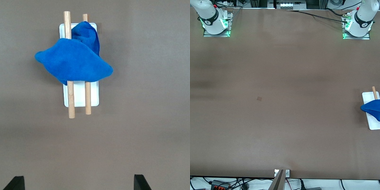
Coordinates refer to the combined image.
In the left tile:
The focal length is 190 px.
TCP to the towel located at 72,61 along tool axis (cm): 25
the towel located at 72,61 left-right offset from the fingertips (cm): left by 3
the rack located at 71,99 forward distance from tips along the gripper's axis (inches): 11
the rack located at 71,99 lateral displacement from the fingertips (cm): left by 4
